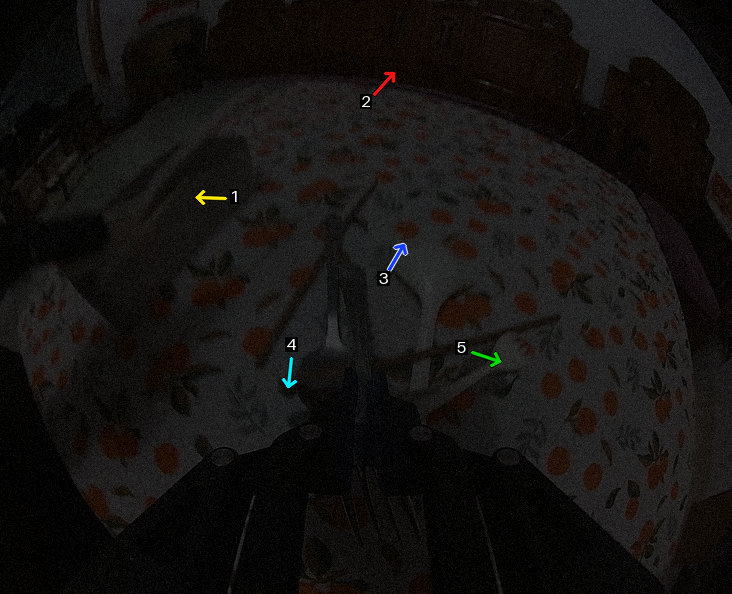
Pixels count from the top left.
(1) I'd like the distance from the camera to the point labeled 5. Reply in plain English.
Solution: About 150 mm.
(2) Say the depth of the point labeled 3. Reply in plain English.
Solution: 220 mm from the camera.
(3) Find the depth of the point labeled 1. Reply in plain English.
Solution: 190 mm from the camera.
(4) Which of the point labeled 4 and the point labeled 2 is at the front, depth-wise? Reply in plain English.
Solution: Looks like the point labeled 4.
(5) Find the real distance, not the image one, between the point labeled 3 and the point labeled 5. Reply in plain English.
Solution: They're about 118 mm apart.
